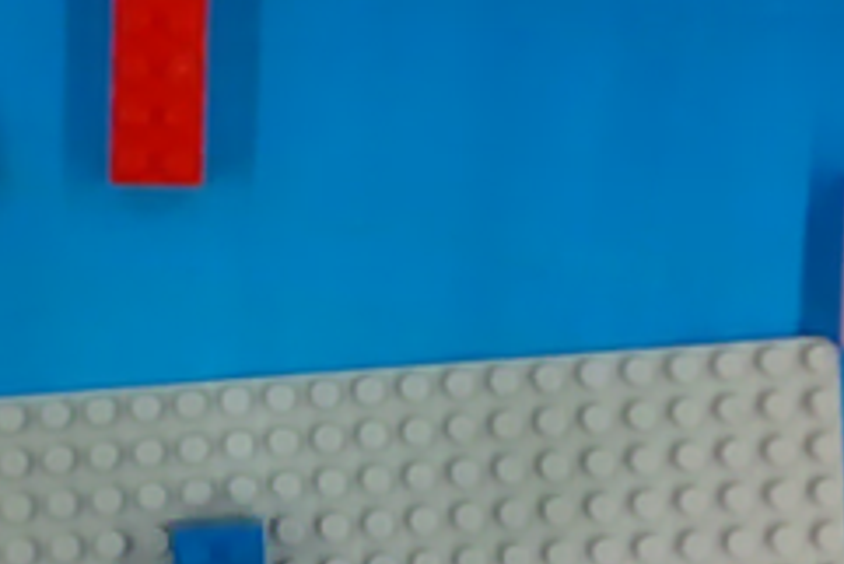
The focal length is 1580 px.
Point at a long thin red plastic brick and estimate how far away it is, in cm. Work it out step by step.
Pixel: (159, 131)
Edge pixels: (112, 44), (203, 46)
Size in the image = √((203 − 112)² + (46 − 44)²) = 91 px
Physical size ≈ 1.6 cm
Depth = focal length × physical size ÷ size in the image = 1580 × 1.6 ÷ 91 = 27.8 cm
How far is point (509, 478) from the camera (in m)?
0.28
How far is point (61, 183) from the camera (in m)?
0.28
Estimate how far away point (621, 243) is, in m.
0.28
